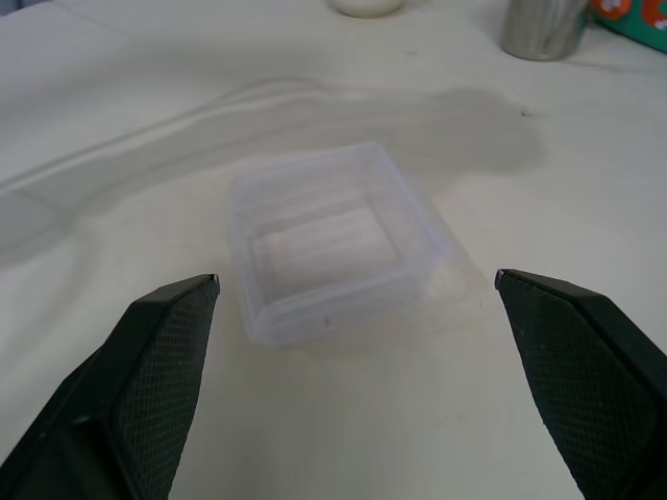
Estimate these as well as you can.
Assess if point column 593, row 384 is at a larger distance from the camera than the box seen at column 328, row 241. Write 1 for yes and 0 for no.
0
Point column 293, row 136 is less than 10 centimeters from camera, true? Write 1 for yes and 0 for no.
0
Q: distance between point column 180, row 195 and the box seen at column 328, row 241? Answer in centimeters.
Approximately 11.9 centimeters.
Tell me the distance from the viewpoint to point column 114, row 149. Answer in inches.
Approximately 13.4 inches.
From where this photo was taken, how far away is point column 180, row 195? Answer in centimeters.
Approximately 29.4 centimeters.
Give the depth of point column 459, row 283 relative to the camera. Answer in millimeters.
Approximately 217 millimeters.
